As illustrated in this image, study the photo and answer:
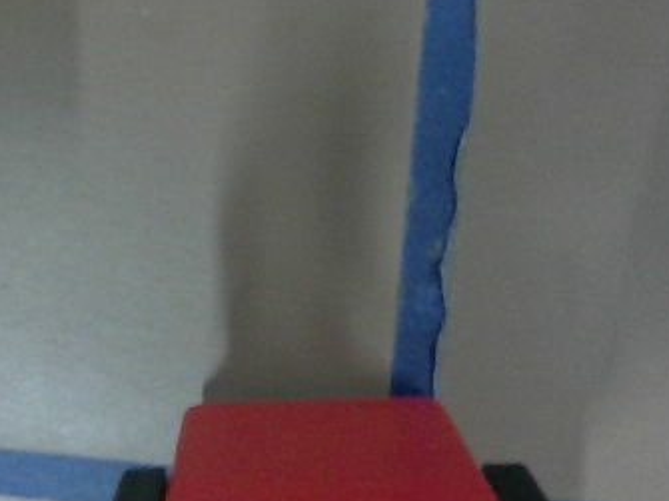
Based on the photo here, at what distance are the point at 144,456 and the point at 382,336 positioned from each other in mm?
52

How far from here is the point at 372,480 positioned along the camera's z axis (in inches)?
5.76

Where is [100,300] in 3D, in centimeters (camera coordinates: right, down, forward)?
(-4.5, 1.0, 17.6)

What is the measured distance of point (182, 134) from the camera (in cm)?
16.9

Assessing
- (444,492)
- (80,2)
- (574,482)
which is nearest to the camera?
(444,492)

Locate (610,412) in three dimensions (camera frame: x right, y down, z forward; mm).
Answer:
(51, 30, 182)

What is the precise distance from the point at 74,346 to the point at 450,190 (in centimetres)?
7.7

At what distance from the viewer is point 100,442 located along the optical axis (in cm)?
18.3

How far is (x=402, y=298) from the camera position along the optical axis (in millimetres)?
176

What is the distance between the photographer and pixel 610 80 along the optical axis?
6.61 inches

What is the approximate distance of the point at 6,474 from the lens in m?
0.184

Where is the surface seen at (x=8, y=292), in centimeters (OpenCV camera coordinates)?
(-6.3, 0.8, 17.6)

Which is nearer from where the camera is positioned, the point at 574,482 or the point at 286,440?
the point at 286,440

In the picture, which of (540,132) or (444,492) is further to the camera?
(540,132)

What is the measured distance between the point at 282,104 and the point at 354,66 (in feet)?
0.048

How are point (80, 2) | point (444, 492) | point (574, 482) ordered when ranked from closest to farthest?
point (444, 492)
point (80, 2)
point (574, 482)

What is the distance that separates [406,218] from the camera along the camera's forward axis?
173mm

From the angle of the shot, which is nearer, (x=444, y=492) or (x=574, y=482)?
(x=444, y=492)

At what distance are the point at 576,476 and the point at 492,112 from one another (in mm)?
71

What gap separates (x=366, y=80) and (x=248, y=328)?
52 mm

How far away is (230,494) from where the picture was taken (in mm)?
141

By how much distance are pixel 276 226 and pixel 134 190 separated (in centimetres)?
2.7

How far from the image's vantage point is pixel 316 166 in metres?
0.171
